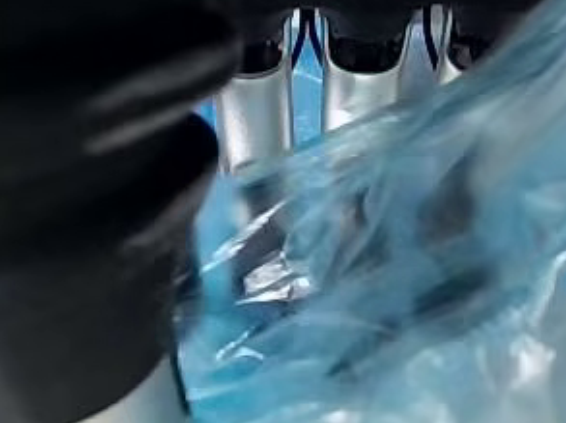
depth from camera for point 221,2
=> 6.3cm
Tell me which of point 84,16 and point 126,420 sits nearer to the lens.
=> point 84,16
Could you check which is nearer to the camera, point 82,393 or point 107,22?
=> point 107,22
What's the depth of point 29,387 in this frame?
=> 6.3cm
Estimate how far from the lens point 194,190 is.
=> 6.4cm
